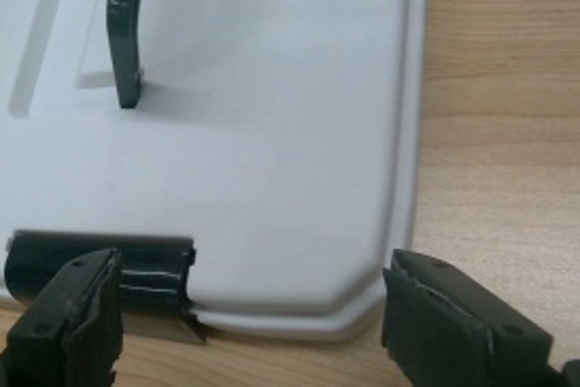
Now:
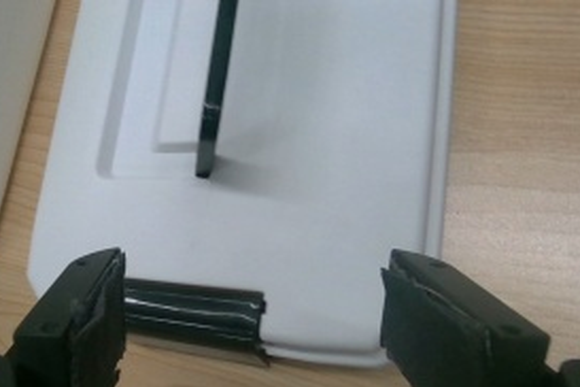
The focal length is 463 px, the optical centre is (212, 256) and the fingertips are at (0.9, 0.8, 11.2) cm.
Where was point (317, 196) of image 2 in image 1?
[261, 121]
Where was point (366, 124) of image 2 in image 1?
[321, 34]
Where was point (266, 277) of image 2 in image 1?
[196, 221]
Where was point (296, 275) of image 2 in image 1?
[233, 216]
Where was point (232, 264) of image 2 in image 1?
[156, 209]
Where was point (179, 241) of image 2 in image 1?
[95, 184]
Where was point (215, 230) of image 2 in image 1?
[138, 168]
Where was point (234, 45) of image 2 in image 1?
out of view
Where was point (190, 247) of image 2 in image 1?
[106, 191]
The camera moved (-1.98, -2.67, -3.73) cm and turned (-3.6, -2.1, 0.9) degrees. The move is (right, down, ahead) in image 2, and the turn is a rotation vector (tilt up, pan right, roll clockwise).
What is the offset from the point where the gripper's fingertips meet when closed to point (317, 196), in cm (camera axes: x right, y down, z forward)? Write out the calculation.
Same point in image 1: (261, 121)
Lens distortion: small
With the camera's turn undone = (261, 121) rotated by (3.6, 2.1, -0.9) degrees = (277, 87)
Shift in y = 87 - 196 = -109 px
Pixels from centre = 87 - 256 = -169 px
Depth = (focal length * move down - pixels from centre * move ahead) / shift = (463 * (-2.67) - (-169) * (-3.73)) / (-109) = (-1236.21 - 630.37) / (-109) = -1866.58 / (-109) = 17.1 cm
Right of the camera = (x - centre x) * depth / focal length = (317 - 212) * 17.1 / 463 = 3.9 cm
Down from the camera = (y - centre y) * depth / focal length = (196 - 256) * 17.1 / 463 = -2.2 cm
From the fingertips = (right, down, depth) - fingertips = (3.9, -2.2, 17.1) - (0.9, 0.8, 11.2) = (3.0, -3.0, 5.9) cm
Between the fingers? no
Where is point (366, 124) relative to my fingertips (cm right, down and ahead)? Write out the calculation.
Same point in image 1: (321, 34)
Lens distortion: small
With the camera's turn undone = (321, 34) rotated by (3.6, 2.1, -0.9) degrees = (339, -7)
Shift in y = -7 - 124 = -131 px
Pixels from centre = -7 - 256 = -263 px
Depth = (focal length * move down - pixels from centre * move ahead) / shift = (463 * (-2.67) - (-263) * (-3.73)) / (-131) = (-1236.21 - 980.99) / (-131) = -2217.2 / (-131) = 16.9 cm
Right of the camera = (x - centre x) * depth / focal length = (366 - 212) * 16.9 / 463 = 5.6 cm
Down from the camera = (y - centre y) * depth / focal length = (124 - 256) * 16.9 / 463 = -4.8 cm
From the fingertips = (right, down, depth) - fingertips = (5.6, -4.8, 16.9) - (0.9, 0.8, 11.2) = (4.7, -5.6, 5.7) cm
Between the fingers? no
